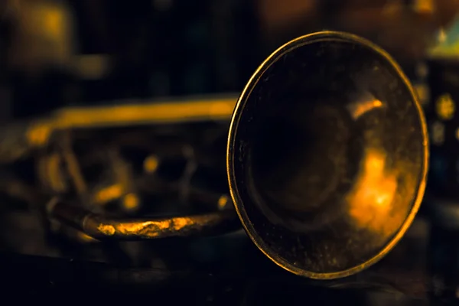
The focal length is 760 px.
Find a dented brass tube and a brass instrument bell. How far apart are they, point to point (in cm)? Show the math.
Dented brass tube: at (143, 225), depth ≈ 39.8 cm
Brass instrument bell: at (328, 155), depth ≈ 43.5 cm
Gap in the image plane ≈ 10.8 cm
Depth gap = 43.5 - 39.8 = 3.7 cm
Straight-line distance = sqrt(gap in the image plane^2 + depth gap^2) = sqrt(10.8^2 + 3.7^2) = 11.4 cm
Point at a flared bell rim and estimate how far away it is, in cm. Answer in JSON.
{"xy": [233, 134], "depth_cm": 37.9}
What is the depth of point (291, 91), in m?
0.412
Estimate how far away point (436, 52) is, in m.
0.493
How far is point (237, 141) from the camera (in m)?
0.386
